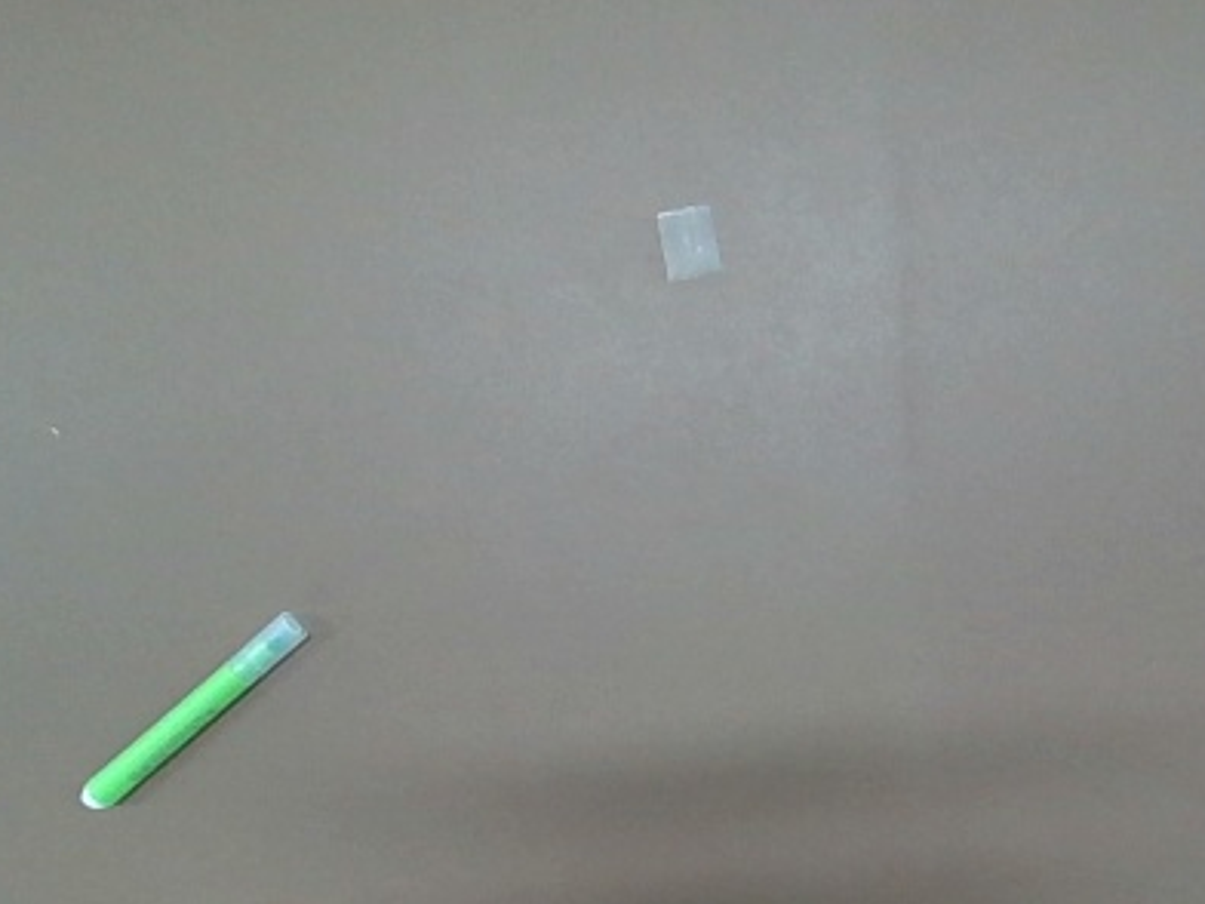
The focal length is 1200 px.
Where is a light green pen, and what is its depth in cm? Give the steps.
Location: (278, 641)
Endpoints: (86, 806), (301, 622)
Apparent size = sqrt((301 - 86)**2 + (806 - 622)**2) = 283 px
Physical size ~ 13.6 cm
Distance = focal length * physical size / apparent size = 1200 * 13.6 / 283 = 57.7 cm
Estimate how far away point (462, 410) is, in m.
0.54
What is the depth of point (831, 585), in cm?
54.4
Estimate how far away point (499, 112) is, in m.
0.52
